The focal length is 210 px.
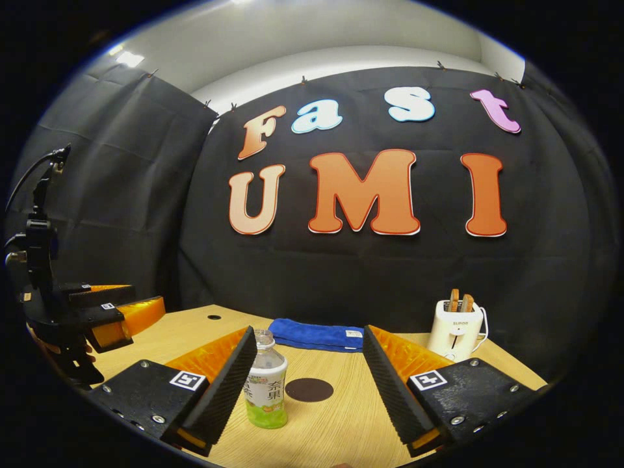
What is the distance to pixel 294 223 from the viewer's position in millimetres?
667

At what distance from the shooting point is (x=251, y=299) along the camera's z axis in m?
0.70

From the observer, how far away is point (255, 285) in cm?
70.4

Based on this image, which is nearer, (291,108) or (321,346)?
(321,346)

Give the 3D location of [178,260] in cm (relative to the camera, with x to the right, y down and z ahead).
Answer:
(-71.8, 15.6, 94.9)

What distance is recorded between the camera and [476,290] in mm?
418

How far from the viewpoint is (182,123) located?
93.0 centimetres

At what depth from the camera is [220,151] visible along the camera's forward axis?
95.6cm

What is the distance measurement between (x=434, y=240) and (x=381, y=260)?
0.16 metres

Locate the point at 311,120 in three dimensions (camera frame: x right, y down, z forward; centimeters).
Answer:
(-0.2, -51.4, 72.0)

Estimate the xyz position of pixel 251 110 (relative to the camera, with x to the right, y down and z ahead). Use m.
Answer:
(-0.326, -0.774, 0.929)

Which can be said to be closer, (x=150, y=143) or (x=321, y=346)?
(x=321, y=346)

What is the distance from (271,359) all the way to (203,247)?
2.692 ft

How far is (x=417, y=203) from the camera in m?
0.51

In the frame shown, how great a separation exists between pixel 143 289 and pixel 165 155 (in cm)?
78.5

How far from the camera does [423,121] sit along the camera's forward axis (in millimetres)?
522

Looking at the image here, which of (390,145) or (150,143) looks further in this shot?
(150,143)

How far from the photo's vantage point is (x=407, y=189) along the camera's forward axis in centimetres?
52.3

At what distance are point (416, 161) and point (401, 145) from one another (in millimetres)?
80

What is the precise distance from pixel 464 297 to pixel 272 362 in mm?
464

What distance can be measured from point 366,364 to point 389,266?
29.6 centimetres
